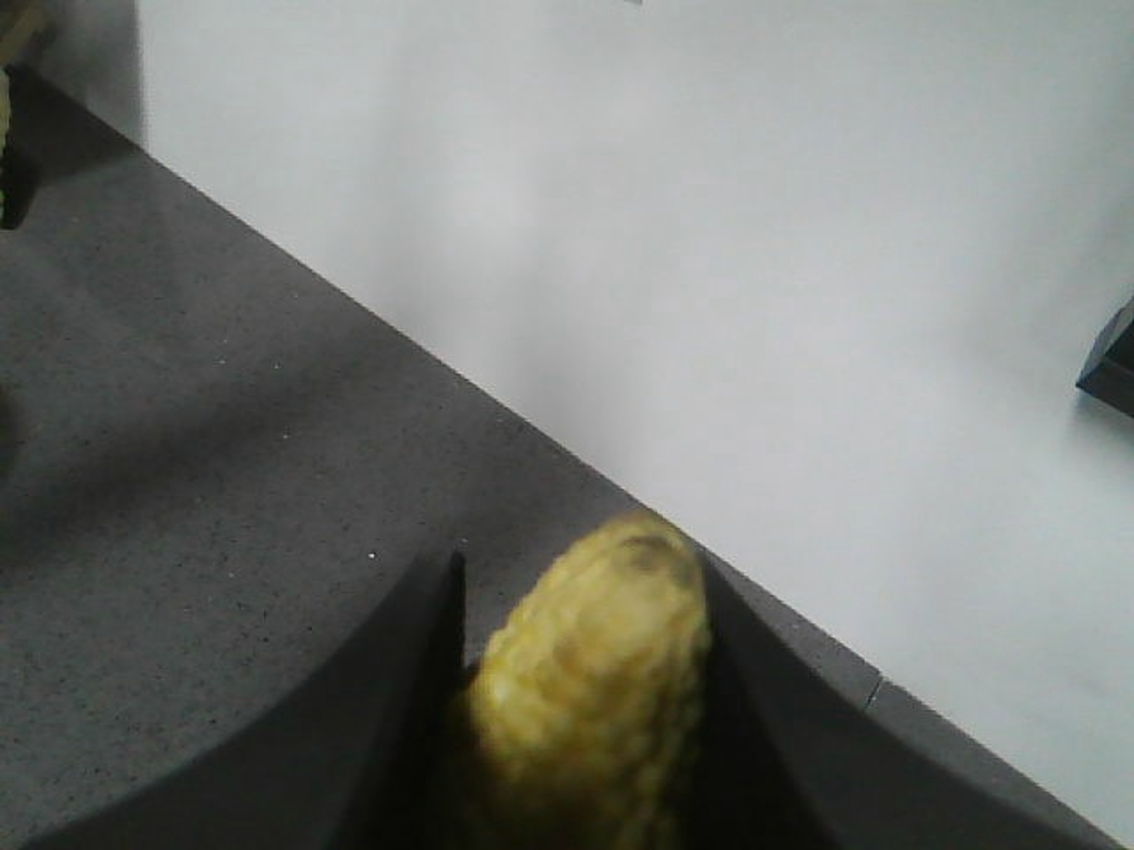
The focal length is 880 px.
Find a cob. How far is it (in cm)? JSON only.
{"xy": [569, 751], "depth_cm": 8.6}
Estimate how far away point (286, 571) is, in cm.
59.6
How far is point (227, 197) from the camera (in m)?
0.847
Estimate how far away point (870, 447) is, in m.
0.548
